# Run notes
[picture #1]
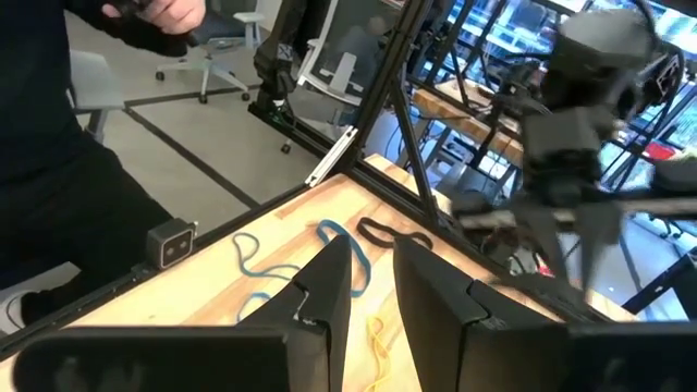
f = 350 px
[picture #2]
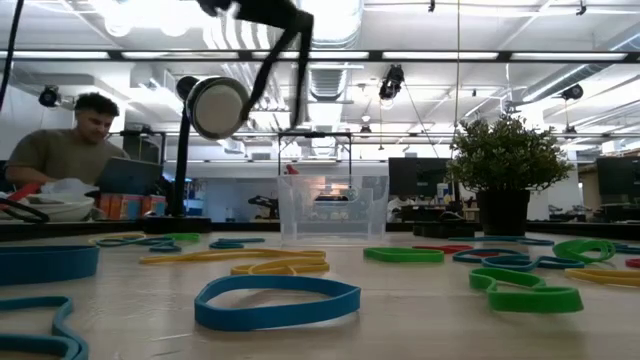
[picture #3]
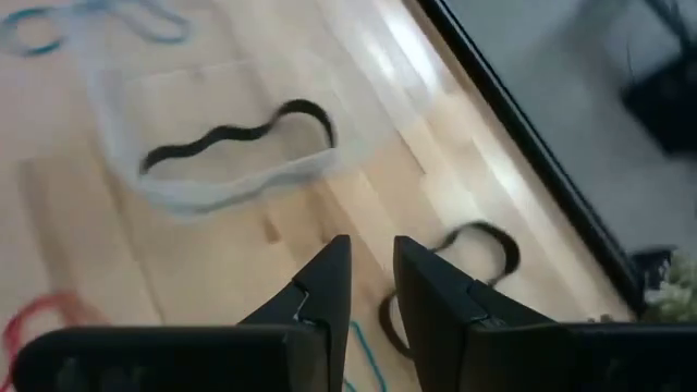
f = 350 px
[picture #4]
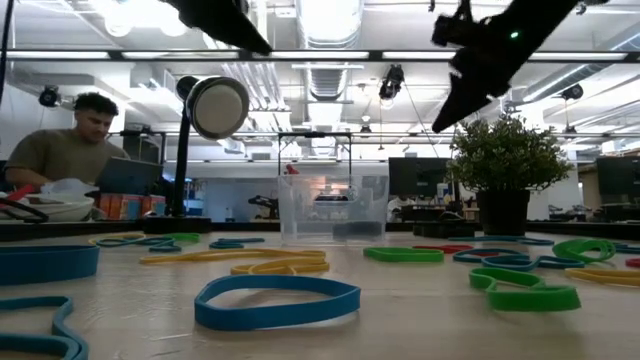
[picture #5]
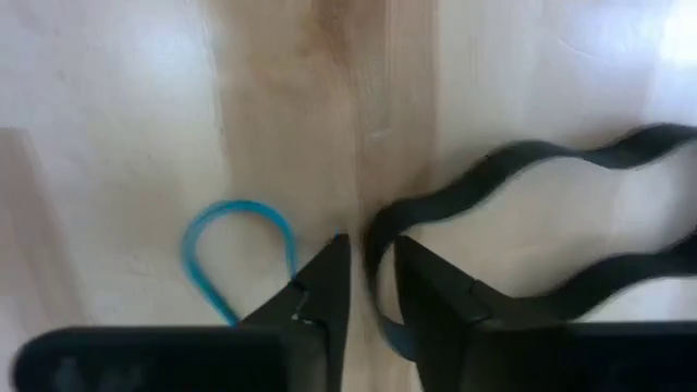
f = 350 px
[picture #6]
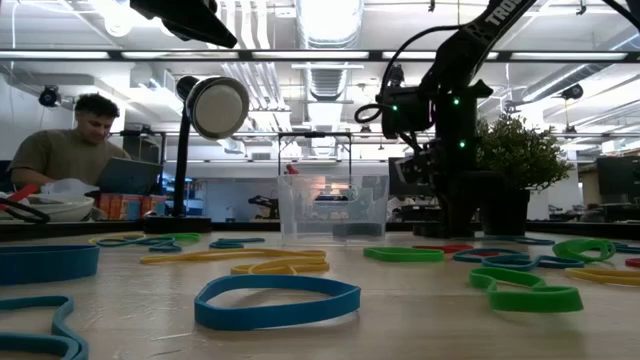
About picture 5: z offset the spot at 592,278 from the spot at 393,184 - 2.5cm
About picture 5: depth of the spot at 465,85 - 10.0cm
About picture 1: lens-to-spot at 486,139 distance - 161.5cm
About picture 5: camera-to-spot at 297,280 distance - 7.4cm
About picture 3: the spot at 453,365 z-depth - 6.8cm
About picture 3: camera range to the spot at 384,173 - 30.7cm
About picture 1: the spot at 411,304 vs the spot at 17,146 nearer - The spot at 411,304
